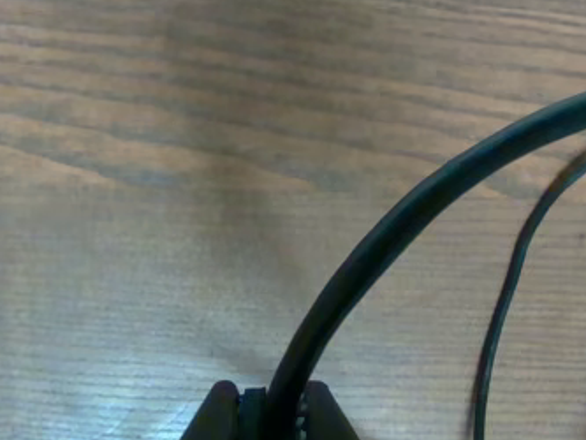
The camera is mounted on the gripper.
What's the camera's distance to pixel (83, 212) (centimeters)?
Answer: Measured from the camera, pixel (83, 212) is 24.5 centimeters away.
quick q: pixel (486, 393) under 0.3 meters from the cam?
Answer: yes
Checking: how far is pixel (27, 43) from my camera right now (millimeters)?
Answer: The distance between the lens and pixel (27, 43) is 249 millimeters.
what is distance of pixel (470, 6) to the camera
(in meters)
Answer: Pixel (470, 6) sits 0.276 meters from the camera.
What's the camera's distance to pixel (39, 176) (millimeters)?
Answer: Relative to the camera, pixel (39, 176) sits at a depth of 244 millimeters.
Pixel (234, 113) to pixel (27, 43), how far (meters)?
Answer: The distance separating pixel (234, 113) and pixel (27, 43) is roughly 0.098 meters.
